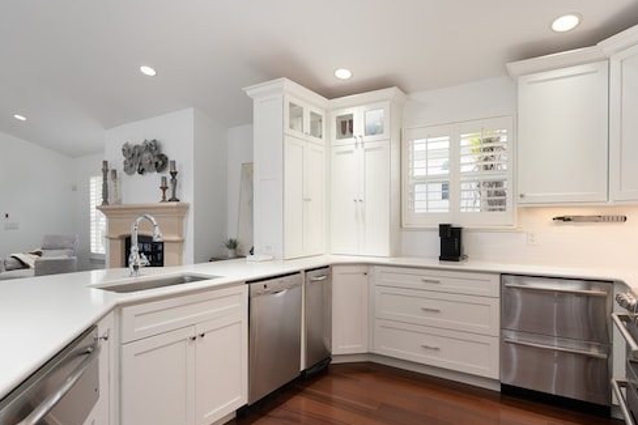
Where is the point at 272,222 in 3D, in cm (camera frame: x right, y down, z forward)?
(-43, 10, 340)

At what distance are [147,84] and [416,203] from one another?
3.33 metres

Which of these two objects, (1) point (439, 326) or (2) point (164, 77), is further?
(2) point (164, 77)

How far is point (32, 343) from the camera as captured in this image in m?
1.01

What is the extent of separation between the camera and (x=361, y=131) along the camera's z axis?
3764mm

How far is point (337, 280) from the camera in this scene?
332 cm

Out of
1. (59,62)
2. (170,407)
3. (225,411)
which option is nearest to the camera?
(170,407)

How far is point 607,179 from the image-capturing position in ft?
9.03

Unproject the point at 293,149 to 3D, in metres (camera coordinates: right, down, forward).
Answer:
(-0.24, -0.56, 3.45)

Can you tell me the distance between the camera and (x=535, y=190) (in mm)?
2992

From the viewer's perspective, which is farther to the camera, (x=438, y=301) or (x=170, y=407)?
(x=438, y=301)

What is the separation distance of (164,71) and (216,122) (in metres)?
1.18

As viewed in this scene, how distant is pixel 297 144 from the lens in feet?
11.5

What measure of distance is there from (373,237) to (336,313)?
0.83 metres

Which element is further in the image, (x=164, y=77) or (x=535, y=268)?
(x=164, y=77)

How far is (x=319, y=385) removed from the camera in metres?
2.89

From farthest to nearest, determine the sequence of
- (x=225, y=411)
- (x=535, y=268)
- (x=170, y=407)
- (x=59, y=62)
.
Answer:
(x=59, y=62) > (x=535, y=268) > (x=225, y=411) > (x=170, y=407)

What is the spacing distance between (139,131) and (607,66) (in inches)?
211

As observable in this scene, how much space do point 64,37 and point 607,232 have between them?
5.03 m

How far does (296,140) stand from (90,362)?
258 cm

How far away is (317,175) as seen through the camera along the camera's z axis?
378cm

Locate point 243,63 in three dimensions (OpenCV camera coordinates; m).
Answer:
(-0.73, -1.41, 3.65)

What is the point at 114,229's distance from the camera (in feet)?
18.7
